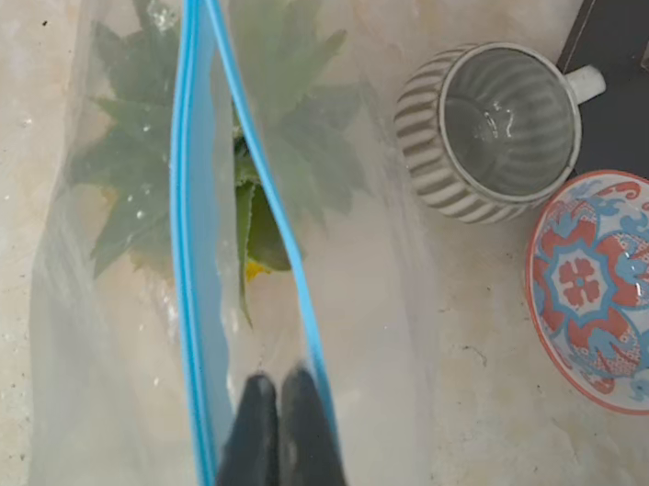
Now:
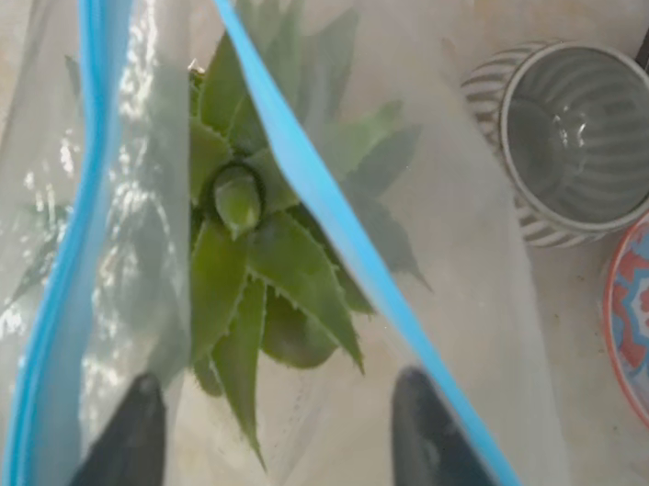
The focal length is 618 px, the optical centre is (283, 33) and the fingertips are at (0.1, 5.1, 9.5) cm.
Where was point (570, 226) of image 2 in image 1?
[496, 198]
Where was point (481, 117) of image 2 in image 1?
[422, 105]
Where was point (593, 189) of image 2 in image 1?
[517, 176]
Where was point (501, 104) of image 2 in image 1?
[439, 94]
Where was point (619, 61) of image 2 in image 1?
[537, 60]
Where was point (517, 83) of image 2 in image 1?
[452, 76]
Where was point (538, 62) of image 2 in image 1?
[471, 59]
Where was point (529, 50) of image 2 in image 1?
[463, 50]
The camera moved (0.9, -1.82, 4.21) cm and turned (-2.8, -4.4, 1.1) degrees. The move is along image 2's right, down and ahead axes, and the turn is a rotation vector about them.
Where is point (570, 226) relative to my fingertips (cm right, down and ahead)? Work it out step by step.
Match in image 1: (496, 198)
Lens distortion: small
Without the rotation = (496, 198) rotated by (2.8, 4.4, -1.1) degrees = (551, 166)
Disparity in y = 166 - 226 = -60 px
Pixels from centre = 166 - 33 = 133 px
Depth = (focal length · move down - pixels from centre · move ahead) / disparity = (618 · (-1.82) - 133 · 4.21) / (-60) = (-1124.76 - 559.93) / (-60) = -1684.69 / (-60) = 28.1 cm
Right of the camera ≈ 13.0 cm
Down from the camera ≈ 8.1 cm
Offset = (right, down, depth) - fingertips = (13.0, 8.1, 28.1) - (0.1, 5.1, 9.5) = (12.9, 3.0, 18.6) cm
Between the fingers? no
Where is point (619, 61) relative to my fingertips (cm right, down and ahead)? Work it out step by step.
Match in image 1: (537, 60)
Lens distortion: small
Without the rotation = (537, 60) rotated by (2.8, 4.4, -1.1) degrees = (594, 25)
Disparity in y = 25 - 61 = -36 px
Pixels from centre = 25 - 33 = -8 px
Depth = (focal length · move down - pixels from centre · move ahead) / disparity = (618 · (-1.82) - (-8) · 4.21) / (-36) = (-1124.76 - (-33.68)) / (-36) = -1091.08 / (-36) = 30.3 cm
Right of the camera ≈ 16.5 cm
Down from the camera ≈ 1.2 cm
Offset = (right, down, depth) - fingertips = (16.5, 1.2, 30.3) - (0.1, 5.1, 9.5) = (16.4, -3.9, 20.8) cm
Between the fingers? no
